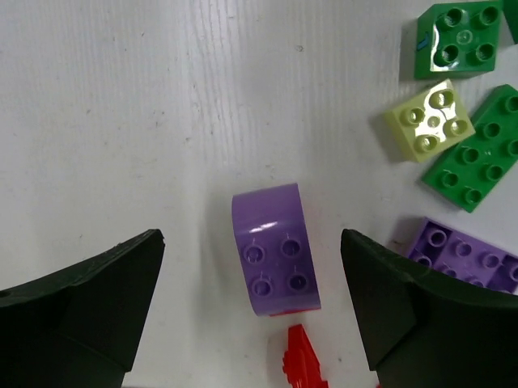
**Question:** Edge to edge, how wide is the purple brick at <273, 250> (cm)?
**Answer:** 3.1 centimetres

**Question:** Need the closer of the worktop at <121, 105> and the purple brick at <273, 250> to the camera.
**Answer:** The purple brick

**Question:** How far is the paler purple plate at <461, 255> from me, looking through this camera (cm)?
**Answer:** 16.9 centimetres

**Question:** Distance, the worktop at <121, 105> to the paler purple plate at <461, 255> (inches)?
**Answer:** 8.3 inches

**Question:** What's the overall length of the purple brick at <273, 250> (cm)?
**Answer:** 5.9 centimetres

